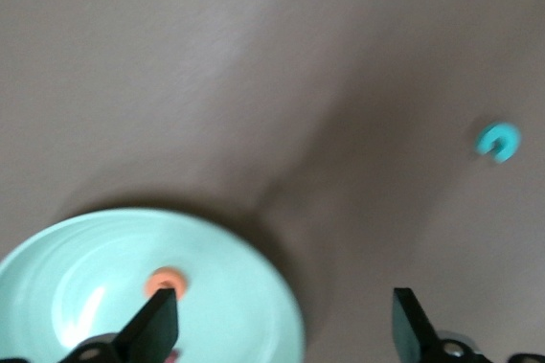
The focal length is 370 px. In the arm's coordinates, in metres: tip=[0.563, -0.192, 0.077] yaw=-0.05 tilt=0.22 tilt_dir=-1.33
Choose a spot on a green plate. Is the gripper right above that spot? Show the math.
Green plate: pixel (73, 281)
Spot straight below the gripper: (285, 214)
Offset right in the picture ≈ -0.138 m
Offset up in the picture ≈ -0.035 m
Picture right, in the arm's axes = (cos(yaw), sin(yaw)) = (cos(-0.05), sin(-0.05)) = (0.999, -0.050)
Picture up, in the arm's axes = (-sin(yaw), cos(yaw)) = (0.050, 0.999)
Move = offset right × picture right + offset up × picture up = -0.138 × (0.999, -0.050) + (-0.035) × (0.050, 0.999) = (-0.140, -0.028) m
New position = tip + move = (0.563, -0.192) + (-0.140, -0.028) = (0.423, -0.220) m
Distance to move = √((-0.140)² + (-0.028)²) = 0.143 m
Lined up (within 0.02 m)? 0.143 ≥ 0.02, so no
